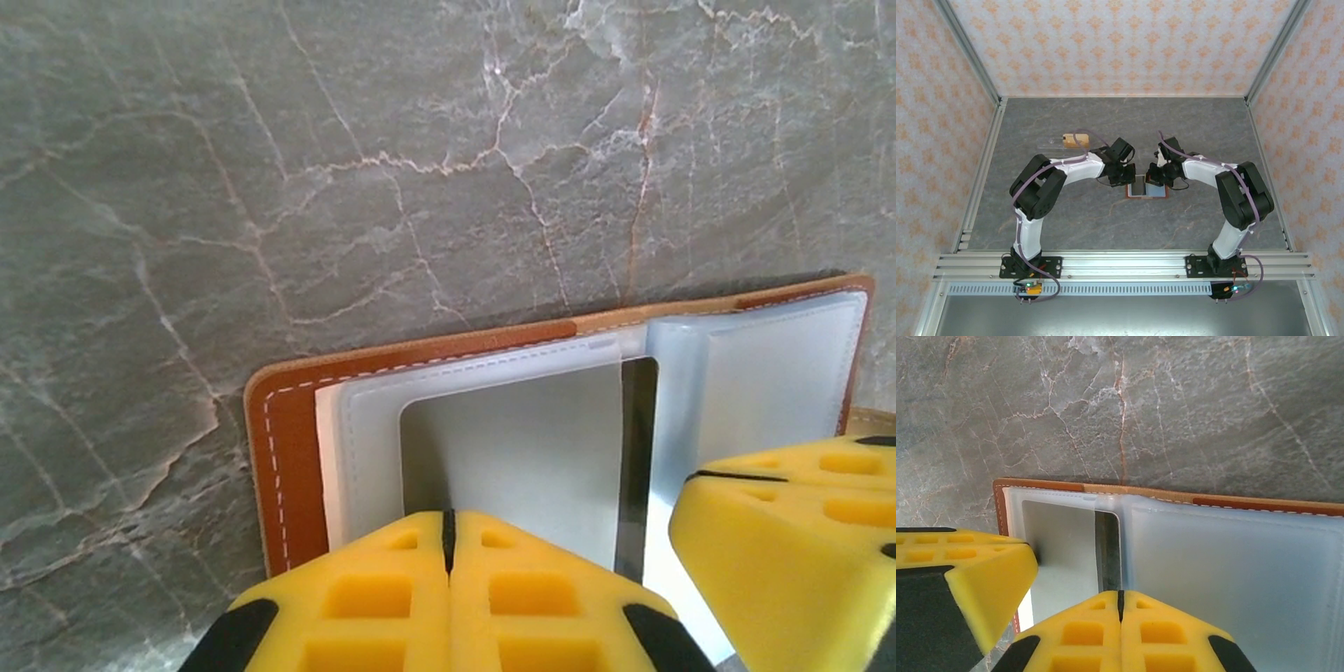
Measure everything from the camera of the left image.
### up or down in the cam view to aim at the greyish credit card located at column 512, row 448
up

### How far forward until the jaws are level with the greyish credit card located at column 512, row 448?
1.2 centimeters

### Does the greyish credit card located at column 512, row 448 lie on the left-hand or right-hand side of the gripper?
right

